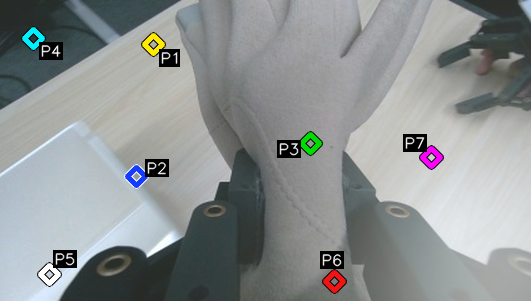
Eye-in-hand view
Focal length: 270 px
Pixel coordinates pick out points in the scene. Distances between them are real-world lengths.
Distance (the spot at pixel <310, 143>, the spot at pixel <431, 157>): 13 inches
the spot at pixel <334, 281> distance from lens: 3 inches
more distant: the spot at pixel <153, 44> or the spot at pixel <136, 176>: The spot at pixel <153, 44>
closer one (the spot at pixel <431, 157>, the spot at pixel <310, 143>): The spot at pixel <310, 143>
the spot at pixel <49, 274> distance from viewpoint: 10 inches
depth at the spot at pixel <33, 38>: 54 inches
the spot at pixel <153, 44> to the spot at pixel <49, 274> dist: 13 inches
